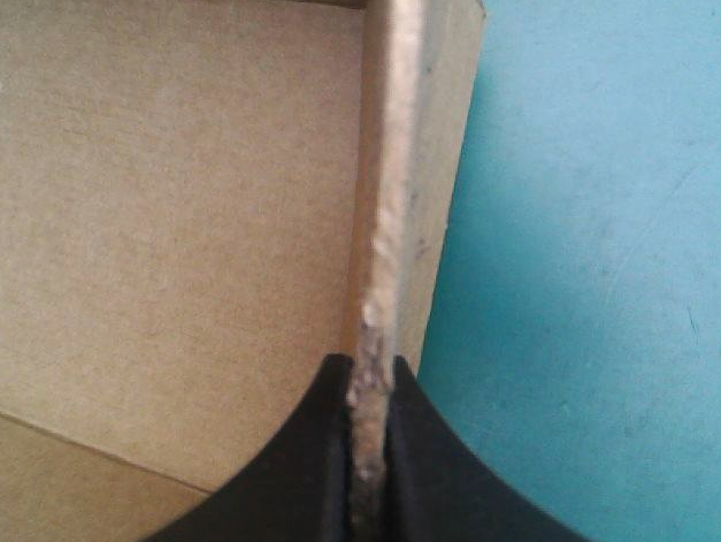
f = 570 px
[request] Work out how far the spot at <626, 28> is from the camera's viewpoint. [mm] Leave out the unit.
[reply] 178
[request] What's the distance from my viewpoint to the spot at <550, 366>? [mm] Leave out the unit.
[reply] 193
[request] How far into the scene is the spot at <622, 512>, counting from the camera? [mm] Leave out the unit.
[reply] 192
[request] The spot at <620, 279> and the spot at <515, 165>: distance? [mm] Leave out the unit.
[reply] 50
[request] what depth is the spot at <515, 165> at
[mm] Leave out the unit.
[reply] 190
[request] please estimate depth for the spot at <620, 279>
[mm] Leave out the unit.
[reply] 185
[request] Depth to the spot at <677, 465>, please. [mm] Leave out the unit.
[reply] 186
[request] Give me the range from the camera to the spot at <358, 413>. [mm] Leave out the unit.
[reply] 96
